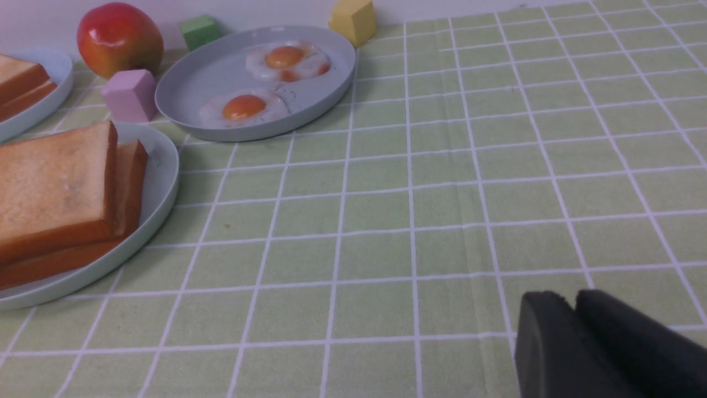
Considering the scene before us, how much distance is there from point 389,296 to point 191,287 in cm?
12.4

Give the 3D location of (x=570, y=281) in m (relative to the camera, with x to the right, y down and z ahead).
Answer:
(0.114, 0.040, 0.278)

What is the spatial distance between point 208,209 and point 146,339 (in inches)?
4.21

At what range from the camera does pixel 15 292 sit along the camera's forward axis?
0.323 metres

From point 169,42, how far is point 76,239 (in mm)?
336

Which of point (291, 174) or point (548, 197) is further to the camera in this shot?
point (291, 174)

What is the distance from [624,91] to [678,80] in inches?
1.73

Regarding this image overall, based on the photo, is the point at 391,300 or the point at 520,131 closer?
the point at 391,300

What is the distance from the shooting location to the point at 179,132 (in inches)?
17.50

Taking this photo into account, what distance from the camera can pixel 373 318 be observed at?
0.277 m

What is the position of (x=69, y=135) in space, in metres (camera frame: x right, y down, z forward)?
(-0.220, -0.054, 0.376)

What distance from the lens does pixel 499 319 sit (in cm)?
26.6

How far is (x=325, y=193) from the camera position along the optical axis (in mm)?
359

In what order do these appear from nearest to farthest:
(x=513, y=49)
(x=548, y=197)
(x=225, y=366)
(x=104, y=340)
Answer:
(x=225, y=366), (x=104, y=340), (x=548, y=197), (x=513, y=49)

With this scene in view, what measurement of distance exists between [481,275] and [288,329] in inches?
4.49

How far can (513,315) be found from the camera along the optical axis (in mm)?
267

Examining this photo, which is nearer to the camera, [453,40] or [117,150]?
[117,150]

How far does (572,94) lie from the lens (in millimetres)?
406

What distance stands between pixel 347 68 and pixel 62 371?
1.081ft

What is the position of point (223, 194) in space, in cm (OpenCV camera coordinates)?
(-10.5, -1.0, 37.4)

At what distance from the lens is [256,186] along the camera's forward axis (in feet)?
1.236

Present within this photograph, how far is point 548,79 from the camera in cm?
42.5

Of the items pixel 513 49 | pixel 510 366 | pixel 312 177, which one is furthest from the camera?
pixel 513 49
